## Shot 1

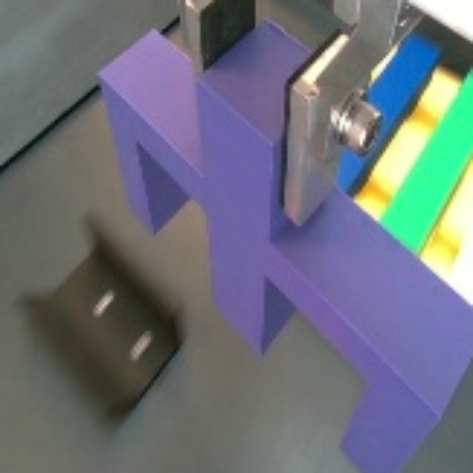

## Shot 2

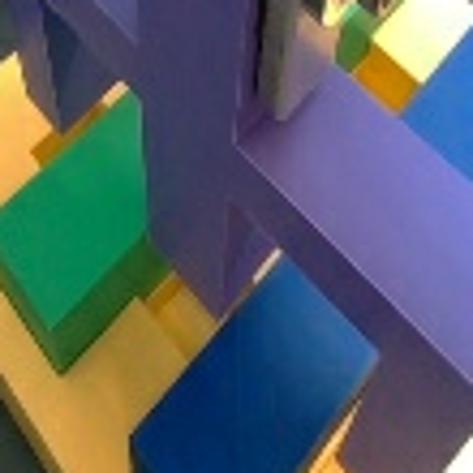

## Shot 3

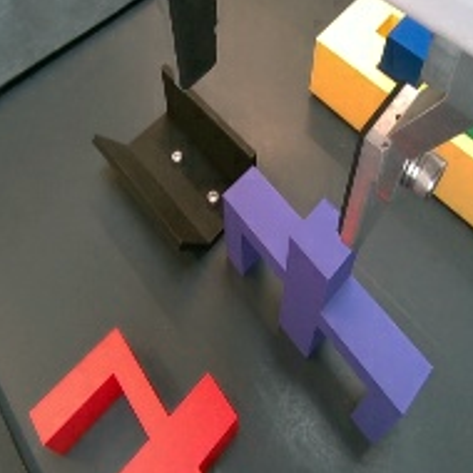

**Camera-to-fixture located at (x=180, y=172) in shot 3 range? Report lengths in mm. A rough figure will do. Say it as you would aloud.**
three hundred sixty-six millimetres

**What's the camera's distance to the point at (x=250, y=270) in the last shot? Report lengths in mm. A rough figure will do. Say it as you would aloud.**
three hundred thirty millimetres

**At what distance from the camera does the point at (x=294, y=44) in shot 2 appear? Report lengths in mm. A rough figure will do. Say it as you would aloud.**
one hundred twenty-four millimetres

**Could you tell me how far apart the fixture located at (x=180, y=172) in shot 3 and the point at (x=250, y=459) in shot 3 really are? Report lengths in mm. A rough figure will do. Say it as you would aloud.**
one hundred ninety-seven millimetres

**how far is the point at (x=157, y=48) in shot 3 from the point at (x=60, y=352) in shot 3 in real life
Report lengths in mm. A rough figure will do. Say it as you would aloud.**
two hundred seventy-seven millimetres

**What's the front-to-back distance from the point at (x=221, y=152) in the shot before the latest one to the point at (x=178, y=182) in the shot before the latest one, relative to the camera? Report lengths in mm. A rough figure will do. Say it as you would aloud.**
twenty-five millimetres

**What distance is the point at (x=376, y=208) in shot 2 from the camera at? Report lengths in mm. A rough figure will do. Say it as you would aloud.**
one hundred forty-four millimetres

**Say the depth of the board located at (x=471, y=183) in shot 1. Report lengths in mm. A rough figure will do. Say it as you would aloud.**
four hundred thirty-one millimetres

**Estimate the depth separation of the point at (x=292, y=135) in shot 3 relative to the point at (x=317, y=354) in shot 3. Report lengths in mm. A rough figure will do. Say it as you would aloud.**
ninety-one millimetres

